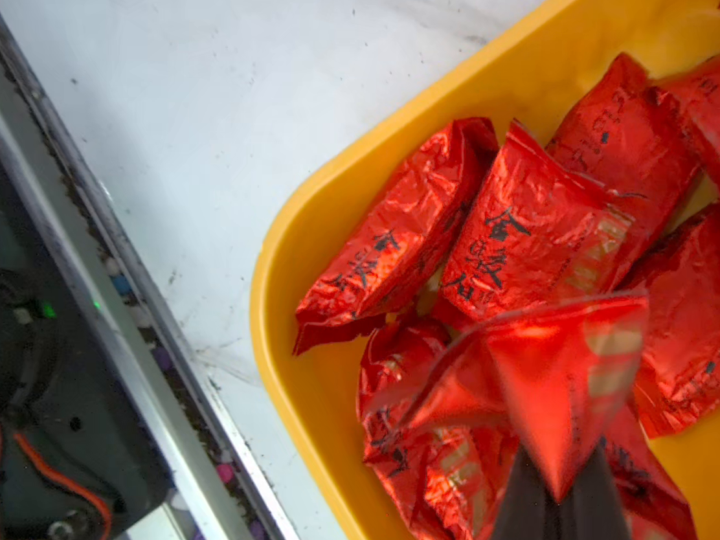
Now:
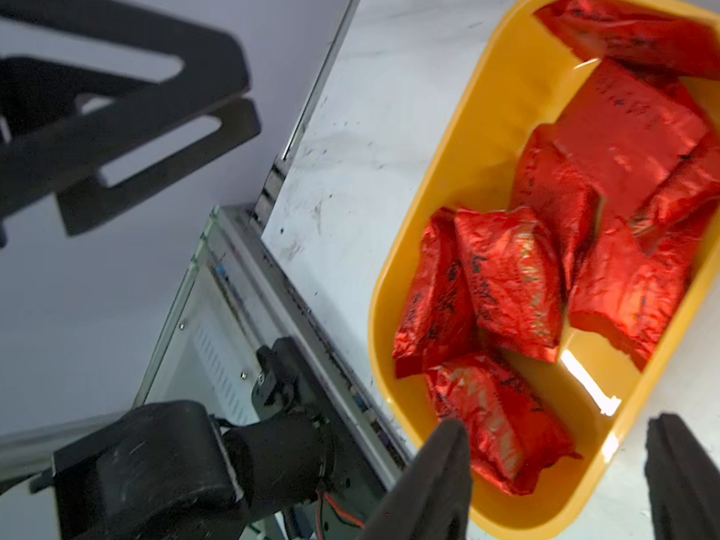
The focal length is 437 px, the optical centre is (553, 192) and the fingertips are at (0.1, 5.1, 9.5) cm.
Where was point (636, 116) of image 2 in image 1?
out of view
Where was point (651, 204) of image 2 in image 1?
out of view
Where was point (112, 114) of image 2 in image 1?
out of view
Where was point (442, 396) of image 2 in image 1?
[383, 412]
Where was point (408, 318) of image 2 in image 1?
[357, 270]
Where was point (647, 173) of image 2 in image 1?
out of view
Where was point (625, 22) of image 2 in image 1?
out of view
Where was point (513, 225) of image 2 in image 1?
[596, 207]
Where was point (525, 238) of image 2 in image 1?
[610, 235]
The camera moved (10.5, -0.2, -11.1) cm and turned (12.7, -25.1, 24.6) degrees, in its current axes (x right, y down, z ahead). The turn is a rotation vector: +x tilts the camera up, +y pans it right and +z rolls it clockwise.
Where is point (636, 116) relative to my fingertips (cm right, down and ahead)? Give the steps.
In image 1: out of view, so can't triangulate
Estimated depth ≈ 20.9 cm
Right of the camera ≈ 3.9 cm
Down from the camera ≈ -3.4 cm
Offset = (right, down, depth) - fingertips = (3.9, -3.4, 20.9) - (0.1, 5.1, 9.5) = (3.8, -8.5, 11.4) cm
Between the fingers? no
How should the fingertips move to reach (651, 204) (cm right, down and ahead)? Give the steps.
In image 1: out of view, so can't triangulate
Estimated depth ≈ 20.8 cm
Right of the camera = (x - centre x) · depth / focal length = (651 - 553) · 20.8 / 437 = 4.7 cm
Down from the camera = (y - centre y) · depth / focal length = (204 - 192) · 20.8 / 437 = 0.6 cm
Offset = (right, down, depth) - fingertips = (4.7, 0.6, 20.8) - (0.1, 5.1, 9.5) = (4.6, -4.5, 11.3) cm
Between the fingers? no
